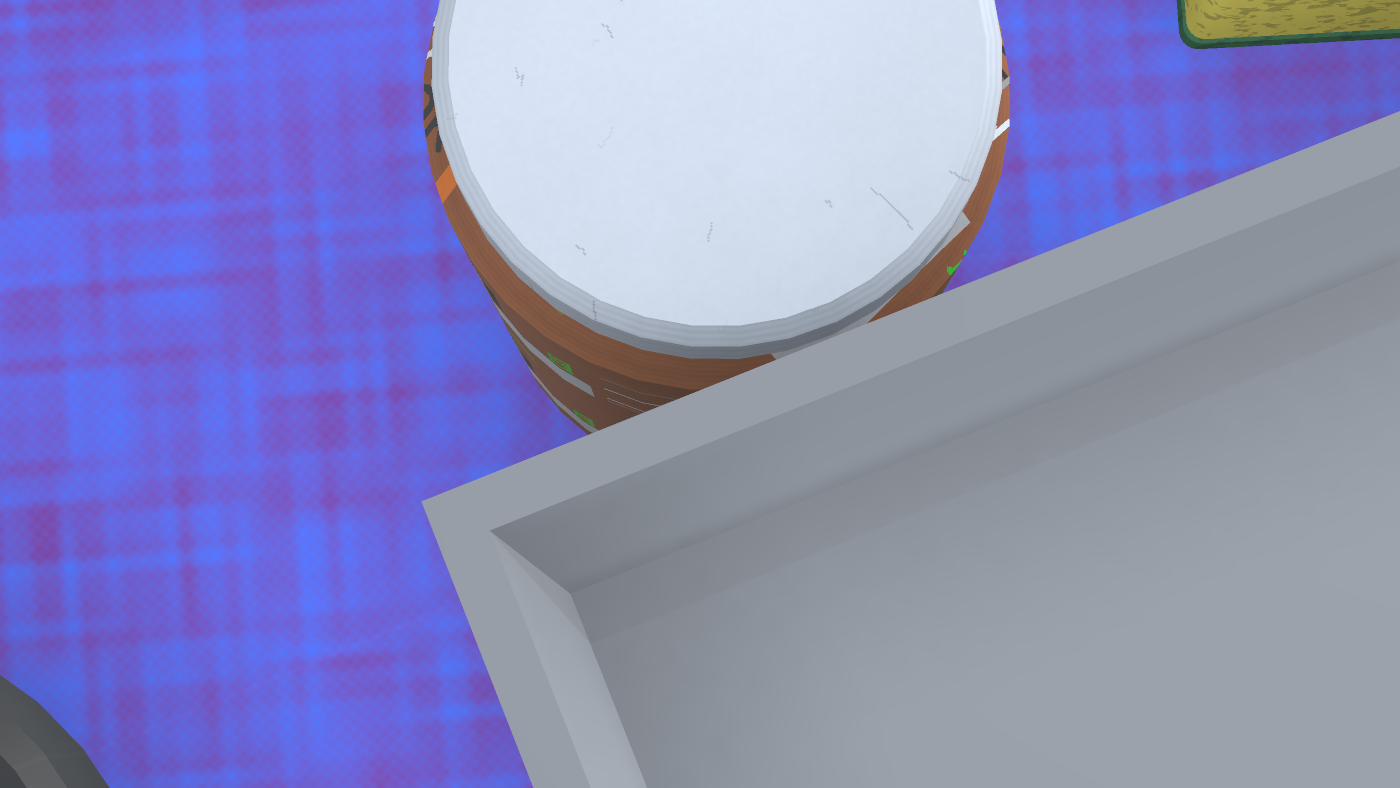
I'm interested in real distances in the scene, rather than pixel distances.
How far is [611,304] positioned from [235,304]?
164 millimetres

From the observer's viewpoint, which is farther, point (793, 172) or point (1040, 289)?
point (793, 172)

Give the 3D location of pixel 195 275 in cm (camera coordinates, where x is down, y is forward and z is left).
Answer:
(-1.9, 45.7, 8.0)

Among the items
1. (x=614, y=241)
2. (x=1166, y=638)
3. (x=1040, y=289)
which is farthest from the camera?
(x=1166, y=638)

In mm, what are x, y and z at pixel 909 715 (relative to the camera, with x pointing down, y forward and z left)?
(50, 446, -33)

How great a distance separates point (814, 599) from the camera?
448mm

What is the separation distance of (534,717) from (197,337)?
191mm

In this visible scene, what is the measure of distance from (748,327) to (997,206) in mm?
160

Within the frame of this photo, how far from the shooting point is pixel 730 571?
0.449 m

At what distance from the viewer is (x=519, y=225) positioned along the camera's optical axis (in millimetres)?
306

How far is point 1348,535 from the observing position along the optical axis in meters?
0.449

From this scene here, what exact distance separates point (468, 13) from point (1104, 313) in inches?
3.07

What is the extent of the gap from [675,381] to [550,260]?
2.6cm

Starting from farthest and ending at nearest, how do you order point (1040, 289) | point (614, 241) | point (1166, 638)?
point (1166, 638), point (614, 241), point (1040, 289)

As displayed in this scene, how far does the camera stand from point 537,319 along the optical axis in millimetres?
325

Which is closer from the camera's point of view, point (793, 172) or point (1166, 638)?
point (793, 172)

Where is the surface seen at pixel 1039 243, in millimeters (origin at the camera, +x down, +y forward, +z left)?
(-24, 457, -54)

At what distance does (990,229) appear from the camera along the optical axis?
45.7 centimetres

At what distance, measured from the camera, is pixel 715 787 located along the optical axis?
0.445 metres

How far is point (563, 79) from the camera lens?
1.010 feet

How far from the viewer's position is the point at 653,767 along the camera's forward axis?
44.6 cm

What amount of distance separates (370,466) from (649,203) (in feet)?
0.517
